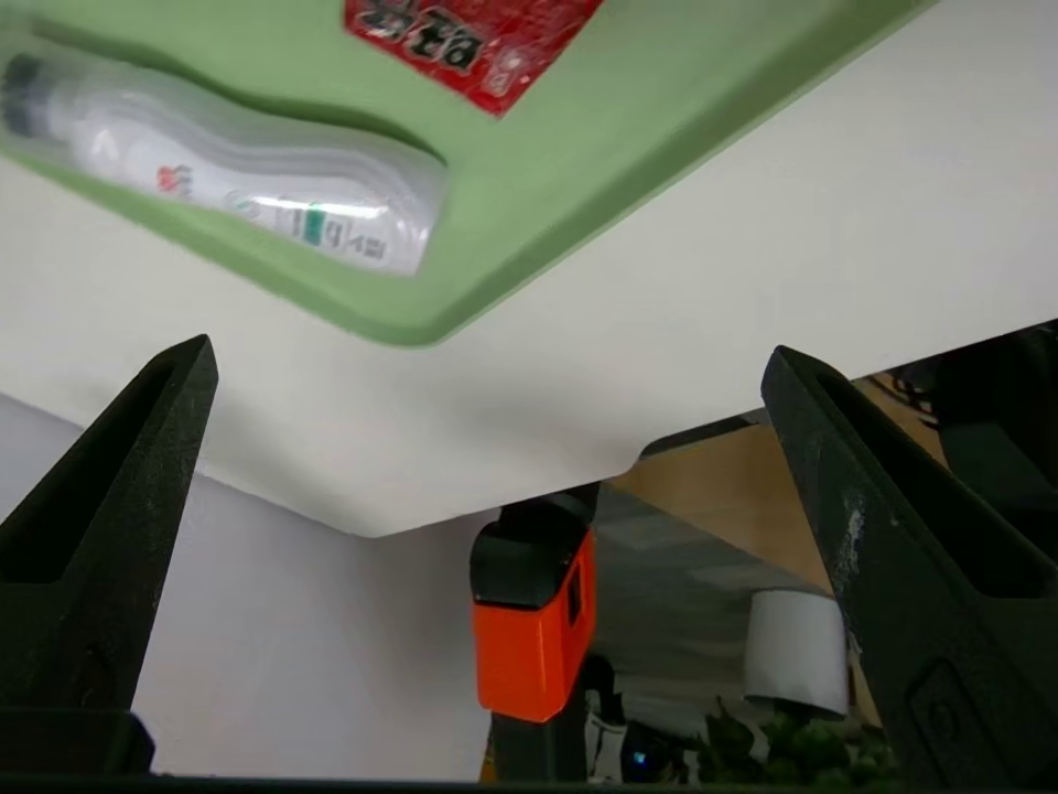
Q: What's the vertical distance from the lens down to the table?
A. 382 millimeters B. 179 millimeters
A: B. 179 millimeters
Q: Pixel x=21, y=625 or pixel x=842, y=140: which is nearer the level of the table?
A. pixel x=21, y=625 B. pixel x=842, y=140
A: B. pixel x=842, y=140
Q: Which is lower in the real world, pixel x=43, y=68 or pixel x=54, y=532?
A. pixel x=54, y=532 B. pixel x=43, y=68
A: B. pixel x=43, y=68
